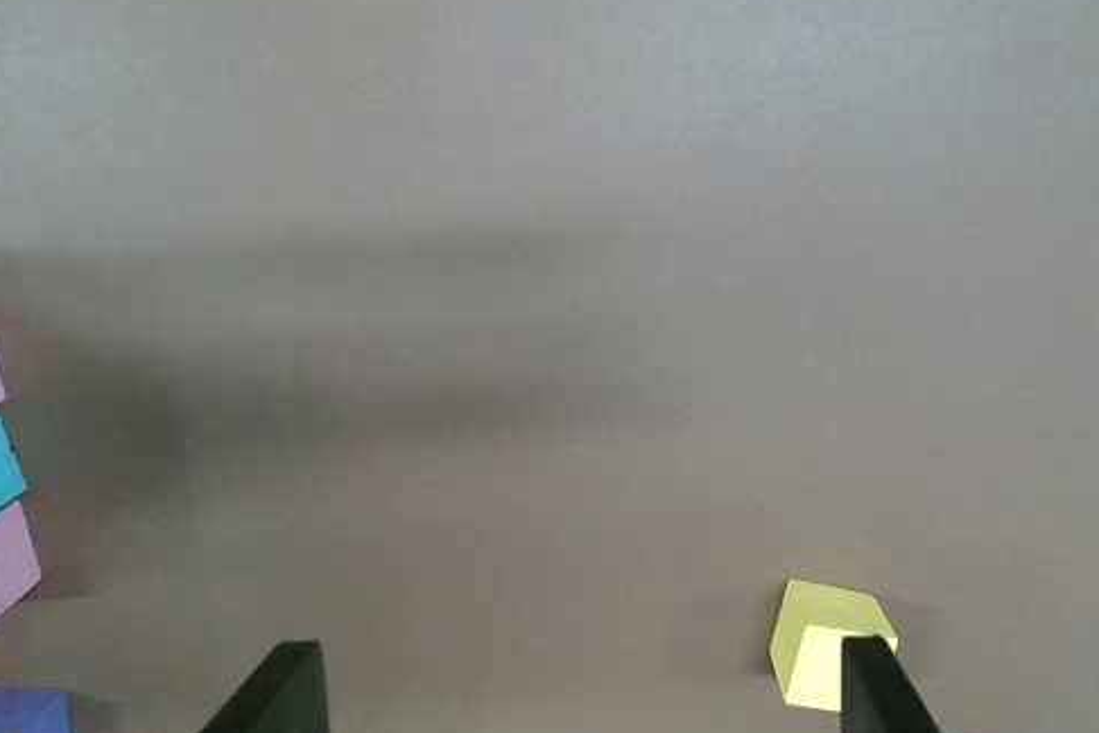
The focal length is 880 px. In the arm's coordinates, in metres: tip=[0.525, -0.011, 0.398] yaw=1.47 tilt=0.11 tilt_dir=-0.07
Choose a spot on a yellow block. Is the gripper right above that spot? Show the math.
Yellow block: at (821, 614)
Where the gripper would land: (617, 284)
Error right in the picture ≈ 0.132 m
Error up in the picture ≈ -0.216 m
Picture right, in the arm's axes = (cos(yaw), sin(yaw)) = (cos(1.47), sin(1.47)) = (0.101, 0.995)
Picture up, in the arm's axes = (-sin(yaw), cos(yaw)) = (-0.995, 0.101)
Move = error right · picture right + error up · picture up = 0.132 · (0.101, 0.995) + (-0.216) · (-0.995, 0.101) = (0.228, 0.110) m
New position = tip + move = (0.525, -0.011) + (0.228, 0.110) = (0.753, 0.099) m
Distance to move = √(0.228² + 0.110²) = 0.253 m
Lined up (within 0.02 m)? 0.253 ≥ 0.02, so no
